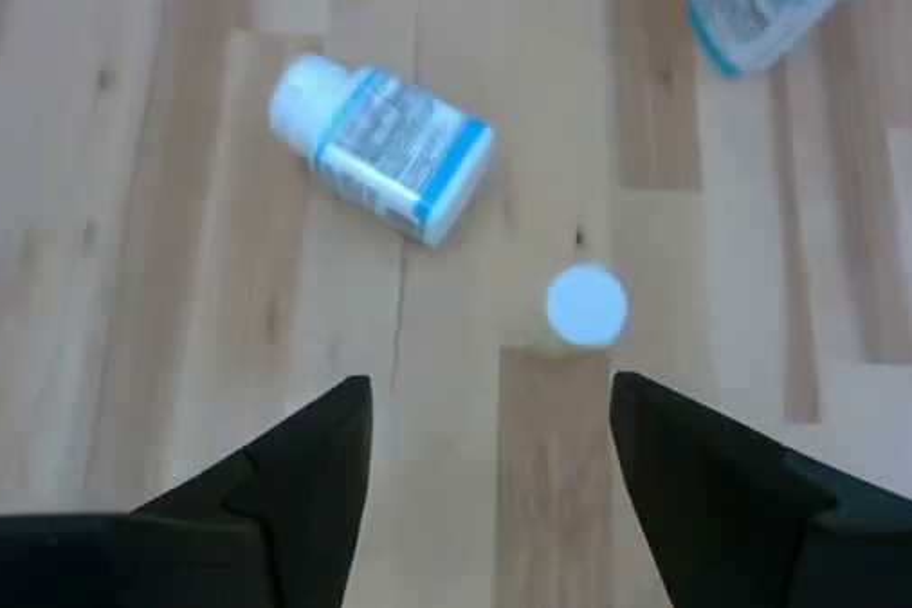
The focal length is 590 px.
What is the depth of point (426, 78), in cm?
27.5
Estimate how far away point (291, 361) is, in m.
0.244
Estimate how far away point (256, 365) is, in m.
0.244
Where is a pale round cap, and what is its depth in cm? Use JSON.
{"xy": [586, 304], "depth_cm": 18.8}
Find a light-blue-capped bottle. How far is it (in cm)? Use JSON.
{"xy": [754, 6], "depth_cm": 24.0}
